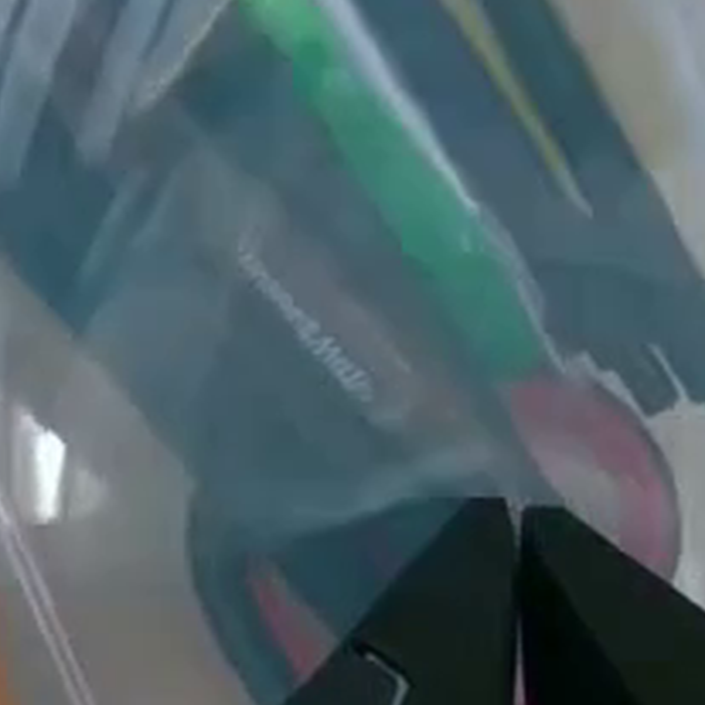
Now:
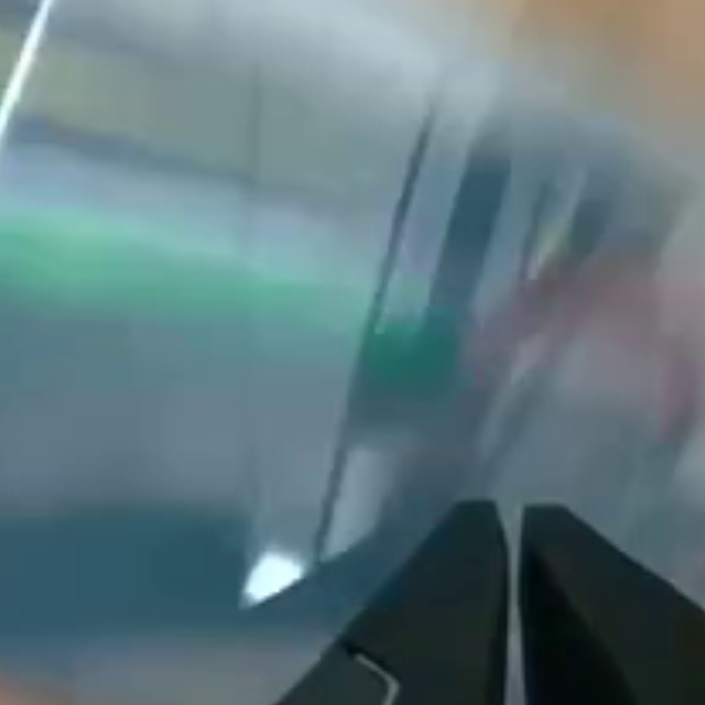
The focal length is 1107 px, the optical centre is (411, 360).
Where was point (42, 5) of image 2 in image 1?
out of view
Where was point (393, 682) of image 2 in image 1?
on the gripper
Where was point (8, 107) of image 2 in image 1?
out of view
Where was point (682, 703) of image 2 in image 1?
on the gripper
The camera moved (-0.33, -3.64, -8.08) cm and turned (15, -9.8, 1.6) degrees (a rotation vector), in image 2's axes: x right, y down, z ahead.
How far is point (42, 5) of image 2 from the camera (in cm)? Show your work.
In image 1: out of view, so can't triangulate
Estimated depth ≈ 19.5 cm
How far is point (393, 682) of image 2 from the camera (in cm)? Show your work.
In image 1: it moves with the camera, so can't triangulate
Estimated depth ≈ 6.9 cm
